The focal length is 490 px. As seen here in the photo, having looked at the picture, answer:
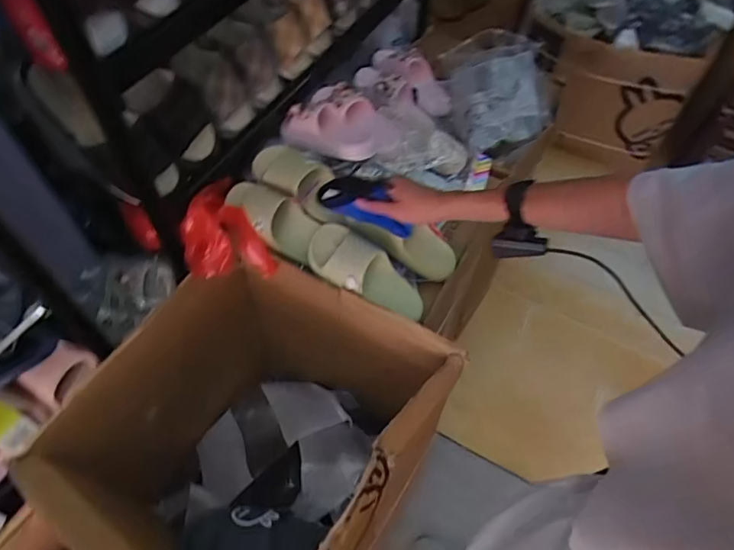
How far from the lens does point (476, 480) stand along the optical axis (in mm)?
1459

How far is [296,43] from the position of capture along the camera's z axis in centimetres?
96.9

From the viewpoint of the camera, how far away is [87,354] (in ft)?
2.864

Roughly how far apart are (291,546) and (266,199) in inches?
23.81

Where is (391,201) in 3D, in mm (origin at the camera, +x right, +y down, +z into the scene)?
(36, -108, 722)

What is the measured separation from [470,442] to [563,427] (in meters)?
0.326

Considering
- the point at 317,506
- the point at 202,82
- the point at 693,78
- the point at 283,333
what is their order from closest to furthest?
the point at 202,82 → the point at 317,506 → the point at 283,333 → the point at 693,78

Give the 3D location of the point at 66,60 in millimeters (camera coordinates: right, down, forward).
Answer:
(-363, -259, 592)

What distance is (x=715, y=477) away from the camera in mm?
238

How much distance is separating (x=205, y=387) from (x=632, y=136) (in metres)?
1.901

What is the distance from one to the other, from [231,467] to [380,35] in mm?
1177

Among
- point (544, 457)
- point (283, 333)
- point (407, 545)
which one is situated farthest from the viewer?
point (544, 457)

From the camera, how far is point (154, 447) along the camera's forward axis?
1217 mm

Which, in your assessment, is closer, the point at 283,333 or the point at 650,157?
the point at 283,333

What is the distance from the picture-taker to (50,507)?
674mm

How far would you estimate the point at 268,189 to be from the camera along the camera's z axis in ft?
2.829

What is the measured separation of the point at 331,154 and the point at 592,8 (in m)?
1.451

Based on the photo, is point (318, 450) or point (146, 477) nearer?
point (318, 450)

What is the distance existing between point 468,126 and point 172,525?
115.6 cm

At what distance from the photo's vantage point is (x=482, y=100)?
1.216 meters

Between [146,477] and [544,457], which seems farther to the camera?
[544,457]

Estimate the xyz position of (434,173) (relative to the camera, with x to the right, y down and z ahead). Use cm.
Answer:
(14.5, -21.7, 104.8)

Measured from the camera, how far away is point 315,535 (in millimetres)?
869
